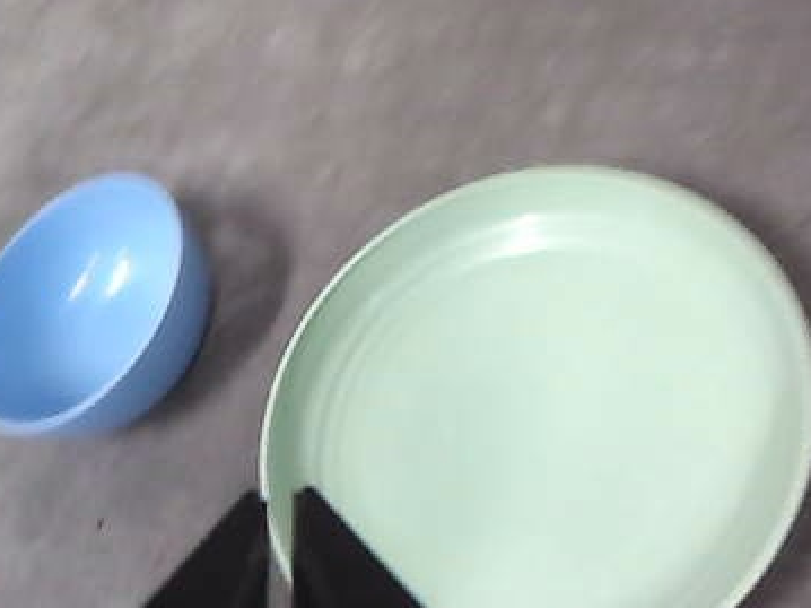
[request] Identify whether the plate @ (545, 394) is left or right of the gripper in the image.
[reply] Right for the plate @ (545, 394).
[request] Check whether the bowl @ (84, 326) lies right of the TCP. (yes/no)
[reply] No.
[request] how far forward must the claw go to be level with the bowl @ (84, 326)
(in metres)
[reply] 0.379 m forward.
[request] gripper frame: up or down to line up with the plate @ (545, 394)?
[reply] Move the gripper down.
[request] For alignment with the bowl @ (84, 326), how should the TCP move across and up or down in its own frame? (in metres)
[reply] It's 0.099 m left and 0.141 m down.
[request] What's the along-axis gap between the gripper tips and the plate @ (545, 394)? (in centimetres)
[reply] About 23.1 cm along the axis.
